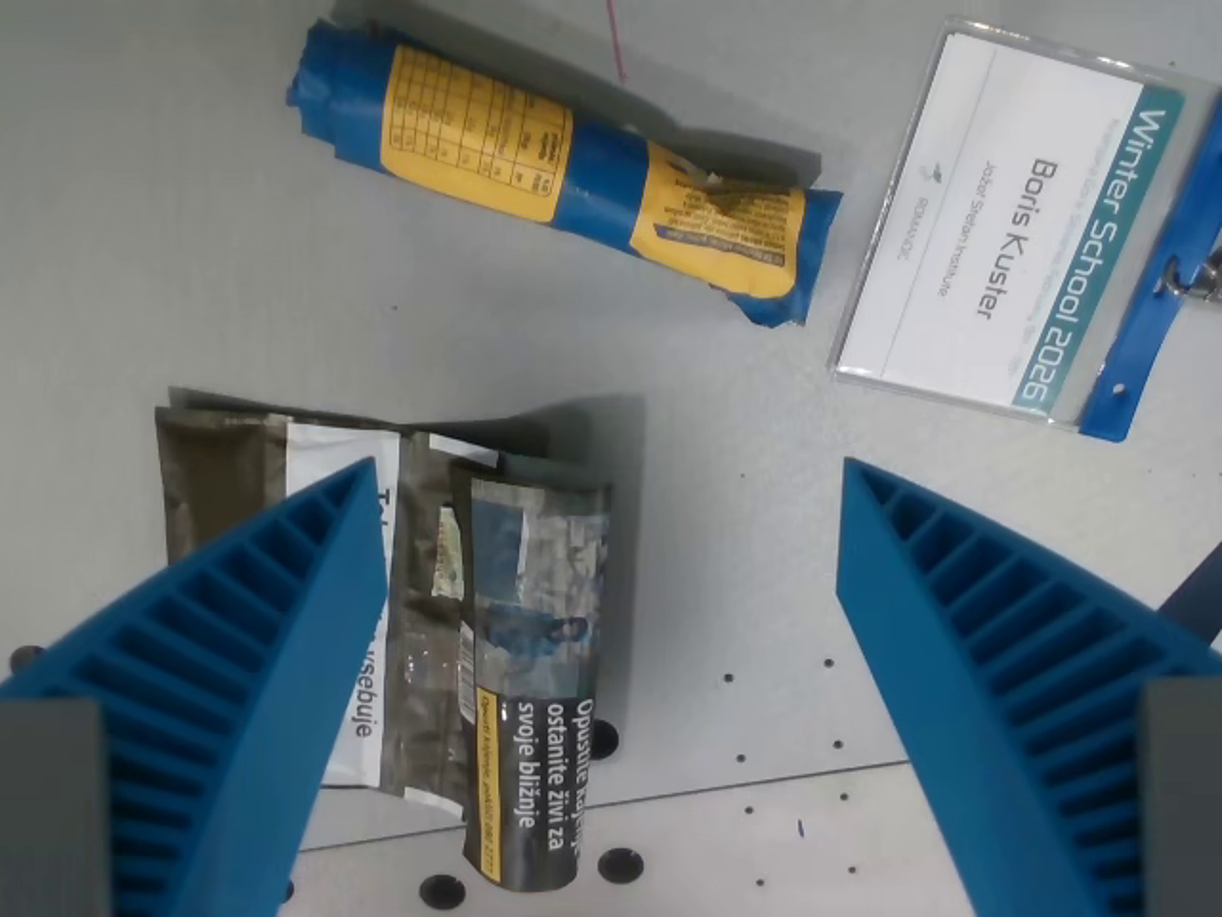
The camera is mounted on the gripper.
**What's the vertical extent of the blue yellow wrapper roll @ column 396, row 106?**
It stands 3.3 centimetres high.

